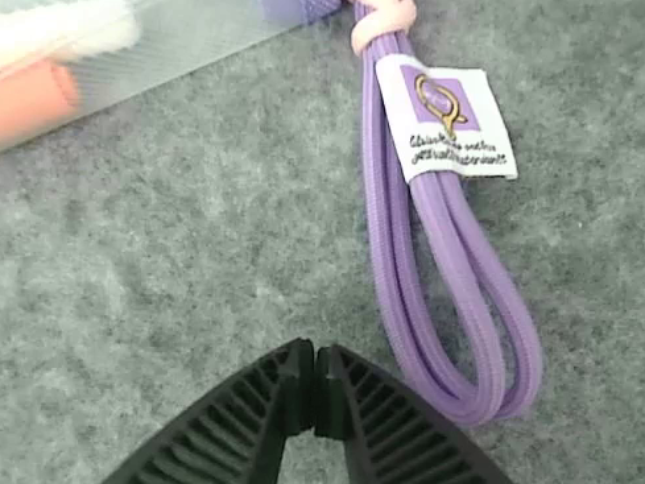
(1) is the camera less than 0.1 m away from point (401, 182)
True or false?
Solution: False.
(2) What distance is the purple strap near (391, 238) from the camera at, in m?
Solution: 0.130 m.
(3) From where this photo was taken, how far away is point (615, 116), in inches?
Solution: 5.4 in.
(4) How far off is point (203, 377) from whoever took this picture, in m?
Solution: 0.134 m.
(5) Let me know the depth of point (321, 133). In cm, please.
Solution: 14.0 cm.
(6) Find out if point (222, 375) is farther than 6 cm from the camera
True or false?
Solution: True.
